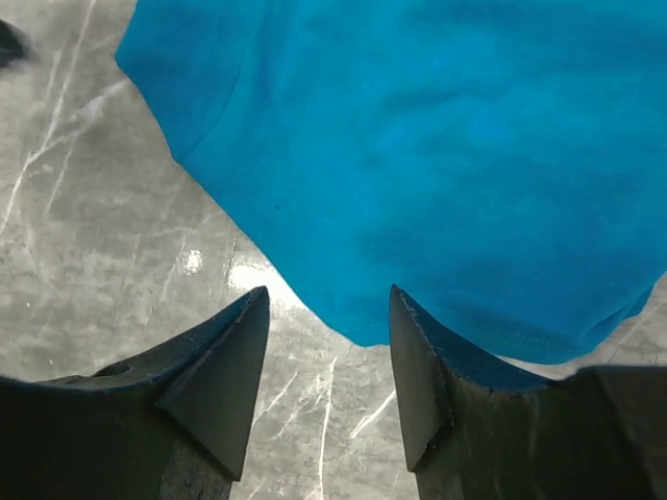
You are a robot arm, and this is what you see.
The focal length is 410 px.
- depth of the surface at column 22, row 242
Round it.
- 0.29 m
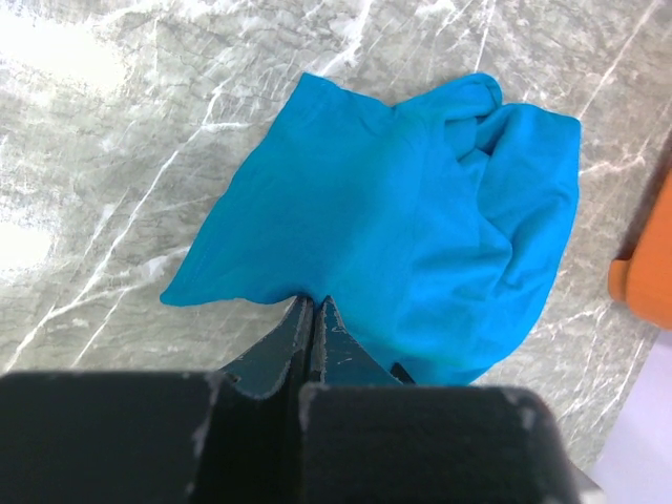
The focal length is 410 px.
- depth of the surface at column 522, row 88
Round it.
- 0.36 m
